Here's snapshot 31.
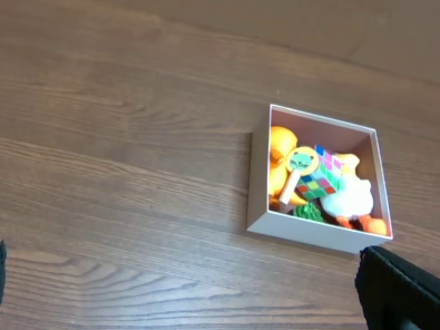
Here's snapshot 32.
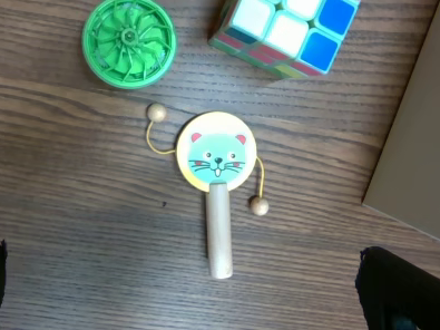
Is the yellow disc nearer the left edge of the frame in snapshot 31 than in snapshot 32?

no

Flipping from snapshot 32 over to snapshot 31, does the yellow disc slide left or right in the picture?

right

